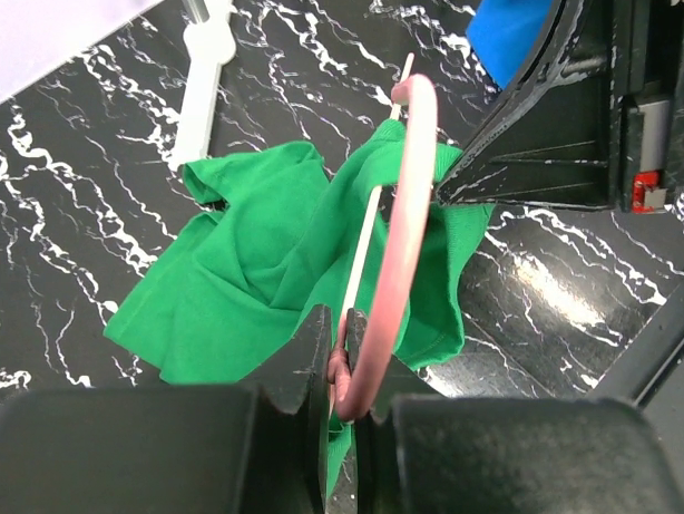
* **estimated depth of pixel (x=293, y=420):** 0.06 metres
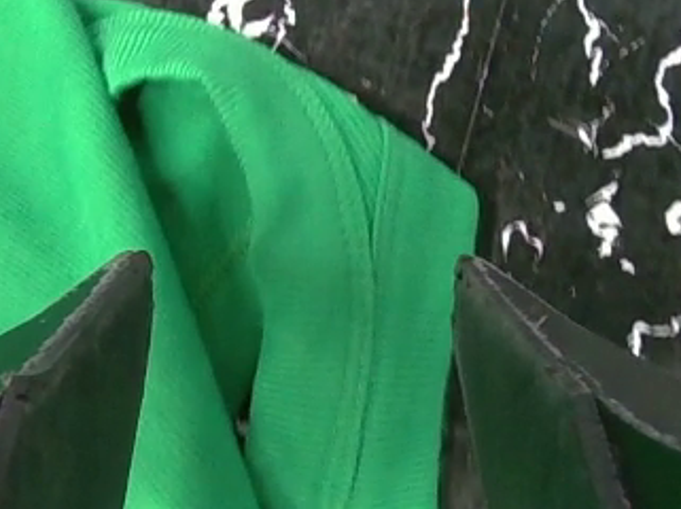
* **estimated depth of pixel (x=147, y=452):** 0.15 metres
